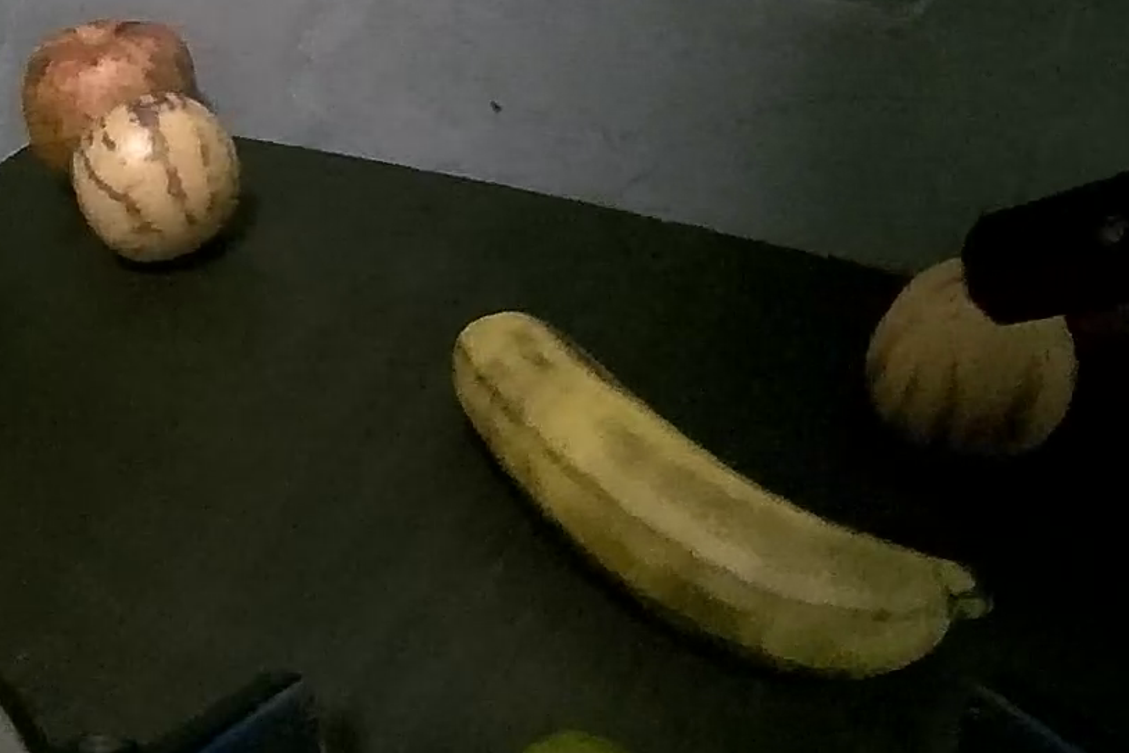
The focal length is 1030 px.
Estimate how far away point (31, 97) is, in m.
0.300
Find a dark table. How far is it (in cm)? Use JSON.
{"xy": [6, 473], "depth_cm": 22.9}
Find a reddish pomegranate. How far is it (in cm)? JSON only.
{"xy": [110, 85], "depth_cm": 29.6}
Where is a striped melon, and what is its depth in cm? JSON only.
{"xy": [154, 178], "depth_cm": 26.9}
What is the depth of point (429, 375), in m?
0.271
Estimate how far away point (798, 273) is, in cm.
32.4
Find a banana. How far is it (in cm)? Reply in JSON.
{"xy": [699, 508], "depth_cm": 19.7}
